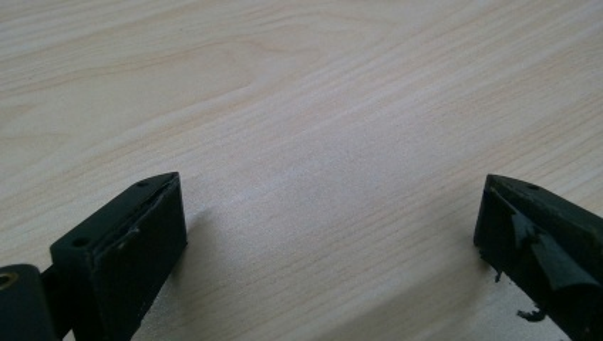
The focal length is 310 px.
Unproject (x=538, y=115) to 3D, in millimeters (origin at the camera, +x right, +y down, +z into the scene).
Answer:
(93, -22, 120)

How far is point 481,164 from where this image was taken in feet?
0.365

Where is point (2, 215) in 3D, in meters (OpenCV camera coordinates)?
(-0.103, 0.015, 0.105)

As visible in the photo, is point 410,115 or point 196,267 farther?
point 410,115

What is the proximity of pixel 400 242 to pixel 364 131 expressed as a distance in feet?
0.141

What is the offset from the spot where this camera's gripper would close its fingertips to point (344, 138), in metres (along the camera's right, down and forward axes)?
(0.007, -0.020, 0.003)

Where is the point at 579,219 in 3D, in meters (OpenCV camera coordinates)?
(0.056, 0.010, 0.062)

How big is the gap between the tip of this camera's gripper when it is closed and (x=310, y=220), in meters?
0.016

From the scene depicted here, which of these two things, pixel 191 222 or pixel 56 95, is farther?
pixel 56 95

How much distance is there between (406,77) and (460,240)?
0.069 meters

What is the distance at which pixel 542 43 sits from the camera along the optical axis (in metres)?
0.138

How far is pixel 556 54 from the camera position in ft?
0.441

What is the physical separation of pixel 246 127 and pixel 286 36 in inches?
2.03

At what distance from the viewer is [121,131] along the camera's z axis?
119 millimetres

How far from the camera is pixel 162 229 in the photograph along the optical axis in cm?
7.7

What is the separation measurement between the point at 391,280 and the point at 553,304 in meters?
0.040

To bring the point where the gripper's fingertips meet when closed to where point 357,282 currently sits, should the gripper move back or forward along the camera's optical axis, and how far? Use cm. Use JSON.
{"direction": "back", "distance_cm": 1.9}

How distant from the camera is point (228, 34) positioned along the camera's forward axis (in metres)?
0.142

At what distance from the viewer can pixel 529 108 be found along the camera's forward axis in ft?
0.399

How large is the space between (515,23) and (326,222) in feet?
0.435

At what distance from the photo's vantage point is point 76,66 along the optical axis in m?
0.134

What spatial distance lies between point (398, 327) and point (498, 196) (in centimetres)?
4.6

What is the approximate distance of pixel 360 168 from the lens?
111 mm

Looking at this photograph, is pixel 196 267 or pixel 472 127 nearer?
pixel 196 267

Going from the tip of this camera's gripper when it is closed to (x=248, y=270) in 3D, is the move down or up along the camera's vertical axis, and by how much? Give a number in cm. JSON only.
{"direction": "down", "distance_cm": 2.4}
